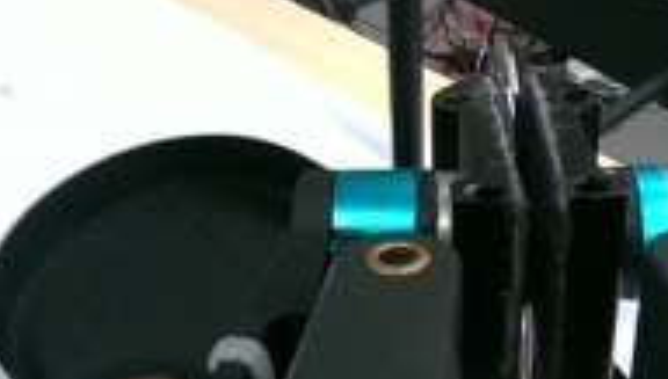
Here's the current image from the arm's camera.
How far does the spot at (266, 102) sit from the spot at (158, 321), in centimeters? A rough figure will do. 16 centimeters.
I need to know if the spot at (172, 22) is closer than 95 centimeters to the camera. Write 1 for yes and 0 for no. 1
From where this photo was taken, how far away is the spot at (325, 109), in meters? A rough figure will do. 0.44 meters.
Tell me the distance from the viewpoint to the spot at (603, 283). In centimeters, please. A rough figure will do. 9 centimeters.
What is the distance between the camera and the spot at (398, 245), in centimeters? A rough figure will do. 8 centimeters.
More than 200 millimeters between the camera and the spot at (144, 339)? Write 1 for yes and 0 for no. 1
